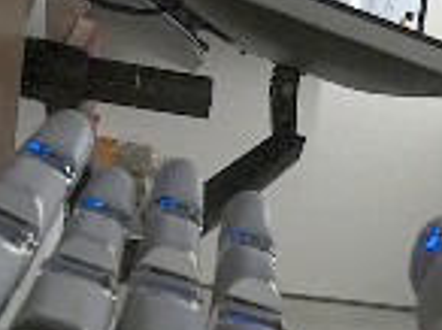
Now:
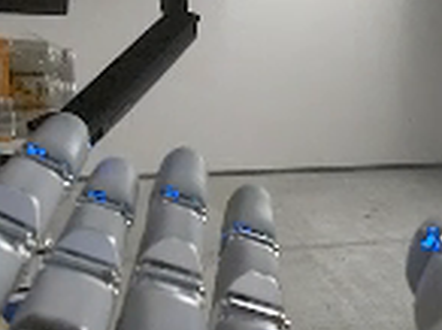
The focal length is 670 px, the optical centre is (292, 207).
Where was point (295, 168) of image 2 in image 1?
[367, 302]
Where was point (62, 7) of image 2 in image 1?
[204, 111]
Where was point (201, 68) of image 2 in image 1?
[283, 191]
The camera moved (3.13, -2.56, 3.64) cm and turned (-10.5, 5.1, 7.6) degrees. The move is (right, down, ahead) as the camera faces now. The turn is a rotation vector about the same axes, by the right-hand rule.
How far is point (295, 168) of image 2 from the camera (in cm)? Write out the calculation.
Match in image 1: (367, 302)
Lens distortion: small, but non-square pixels can throw off triangulation
Estimated depth ≈ 238.8 cm
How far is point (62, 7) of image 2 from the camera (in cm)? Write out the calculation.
Match in image 1: (204, 111)
Lens distortion: small, but non-square pixels can throw off triangulation
Estimated depth ≈ 51.3 cm
